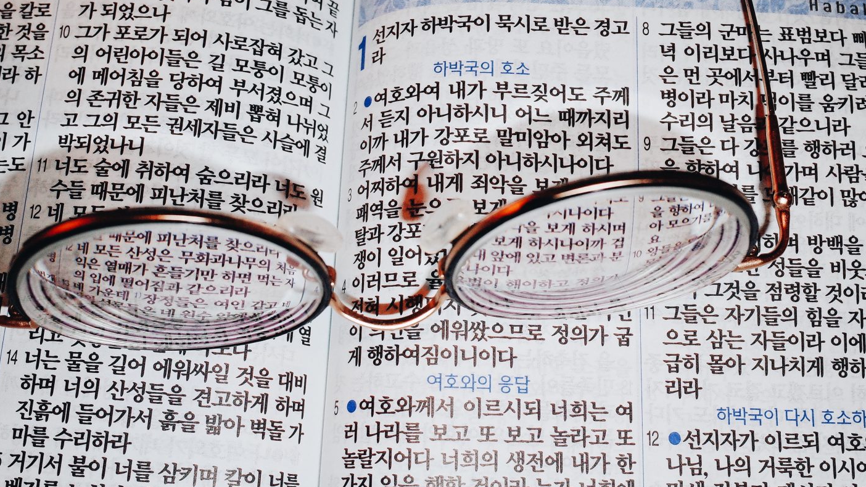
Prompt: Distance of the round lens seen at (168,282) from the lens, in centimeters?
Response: about 16.9 cm

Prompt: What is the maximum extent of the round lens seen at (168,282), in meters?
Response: about 0.047 m

